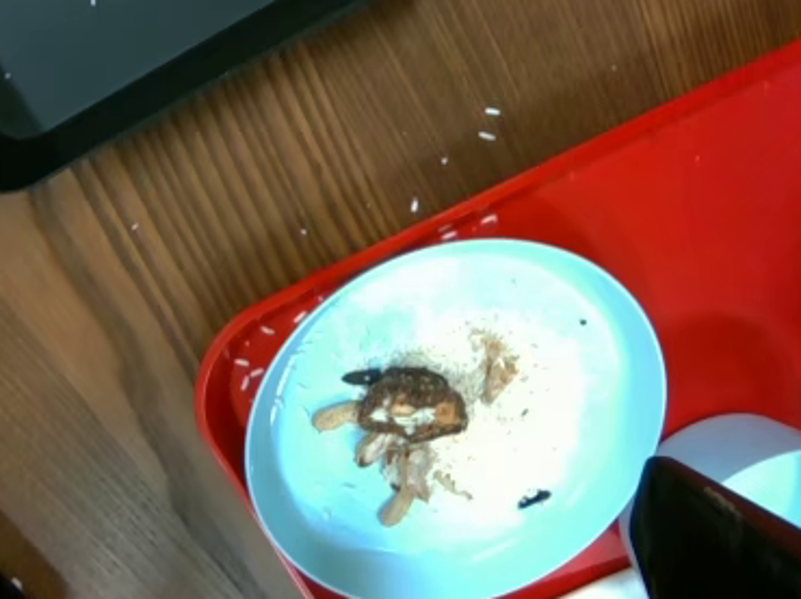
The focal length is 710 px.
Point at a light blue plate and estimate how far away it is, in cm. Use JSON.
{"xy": [442, 561], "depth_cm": 33.6}
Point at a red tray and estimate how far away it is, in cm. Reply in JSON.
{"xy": [741, 202], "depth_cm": 30.3}
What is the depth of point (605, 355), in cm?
31.2
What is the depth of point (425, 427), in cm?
28.9
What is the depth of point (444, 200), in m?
0.286
